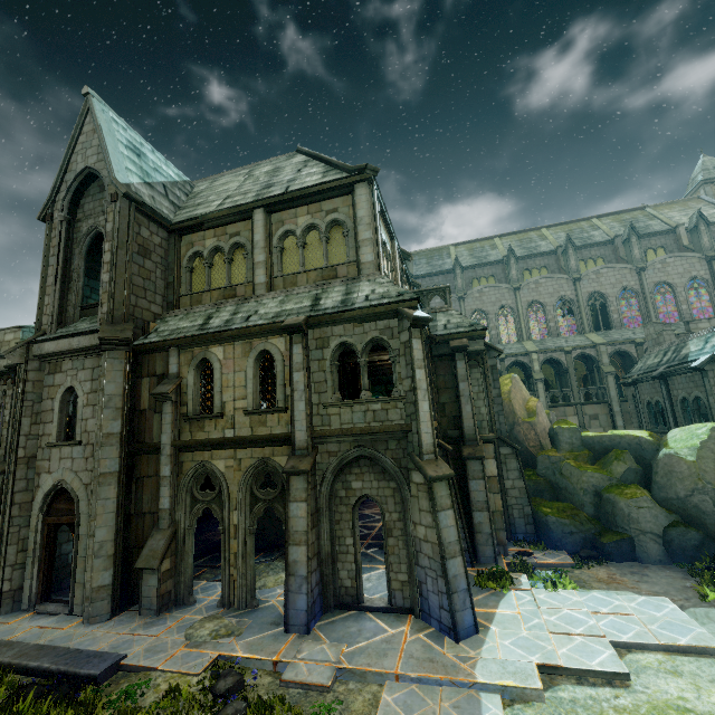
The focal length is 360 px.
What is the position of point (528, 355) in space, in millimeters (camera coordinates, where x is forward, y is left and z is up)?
(36281, -17404, 170)

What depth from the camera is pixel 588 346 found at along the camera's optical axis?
34844 millimetres

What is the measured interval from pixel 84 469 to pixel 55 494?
1508 mm

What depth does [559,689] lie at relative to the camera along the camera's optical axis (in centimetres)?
679

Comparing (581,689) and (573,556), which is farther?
(573,556)

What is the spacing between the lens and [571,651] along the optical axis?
7543 mm

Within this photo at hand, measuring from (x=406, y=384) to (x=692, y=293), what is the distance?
48171mm

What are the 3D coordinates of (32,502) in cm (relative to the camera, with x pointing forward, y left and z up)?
(1216, 1104, -492)

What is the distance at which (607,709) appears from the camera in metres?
6.26

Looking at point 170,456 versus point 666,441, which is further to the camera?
point 666,441

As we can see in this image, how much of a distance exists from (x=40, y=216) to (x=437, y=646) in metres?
19.8

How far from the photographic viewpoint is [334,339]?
11.1 meters

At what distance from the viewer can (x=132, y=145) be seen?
1571 cm

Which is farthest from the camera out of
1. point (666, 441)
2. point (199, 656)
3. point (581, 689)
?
point (666, 441)

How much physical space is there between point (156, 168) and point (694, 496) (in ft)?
81.8

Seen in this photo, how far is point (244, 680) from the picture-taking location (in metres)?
7.48

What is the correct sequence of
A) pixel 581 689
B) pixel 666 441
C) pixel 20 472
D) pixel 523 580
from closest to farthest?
pixel 581 689 → pixel 523 580 → pixel 20 472 → pixel 666 441

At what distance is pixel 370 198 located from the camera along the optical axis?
13.0 m

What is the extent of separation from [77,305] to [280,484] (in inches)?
423

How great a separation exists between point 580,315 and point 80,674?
43773 mm

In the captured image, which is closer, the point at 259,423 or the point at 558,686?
the point at 558,686

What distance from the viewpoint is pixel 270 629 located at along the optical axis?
921cm

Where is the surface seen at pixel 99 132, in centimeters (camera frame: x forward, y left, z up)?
(1398, 1007, 881)
